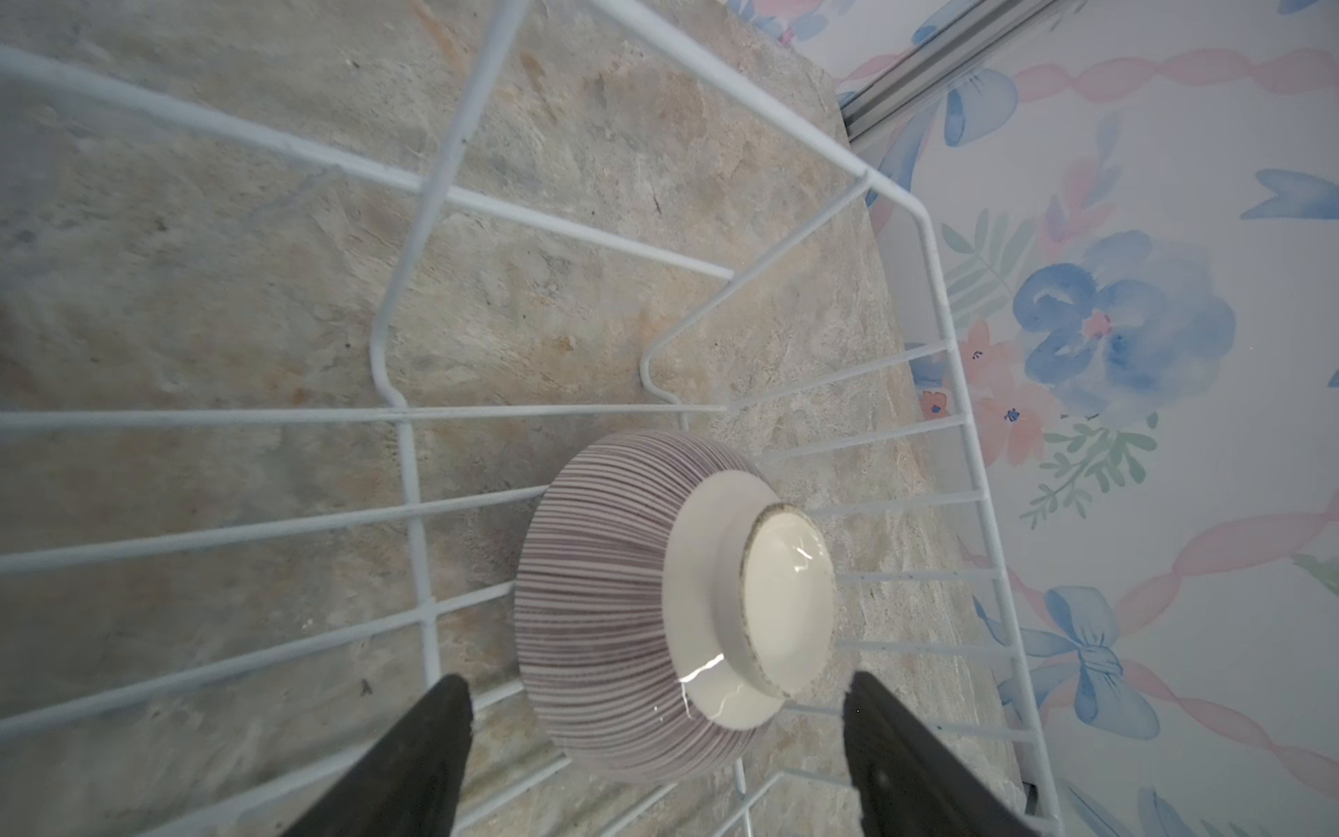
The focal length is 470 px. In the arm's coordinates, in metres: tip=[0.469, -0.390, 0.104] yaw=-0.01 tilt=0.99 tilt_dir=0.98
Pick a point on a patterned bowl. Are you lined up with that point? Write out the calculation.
Patterned bowl: at (676, 573)
Where the gripper would land, going straight down: (553, 673)
Offset right in the image ≈ 0.021 m
Offset up in the image ≈ 0.024 m
Image right, in the arm's axes = (cos(yaw), sin(yaw)) = (cos(-0.01), sin(-0.01)) = (1.000, -0.010)
Image up, in the arm's axes = (-sin(yaw), cos(yaw)) = (0.010, 1.000)
Move = offset right · image right + offset up · image up = 0.021 · (1.000, -0.010) + 0.024 · (0.010, 1.000) = (0.021, 0.024) m
New position = tip + move = (0.469, -0.390) + (0.021, 0.024) = (0.490, -0.366) m
Length of the move = √(0.021² + 0.024²) = 0.032 m
Lined up (within 0.02 m)? 0.032 ≥ 0.02, so no
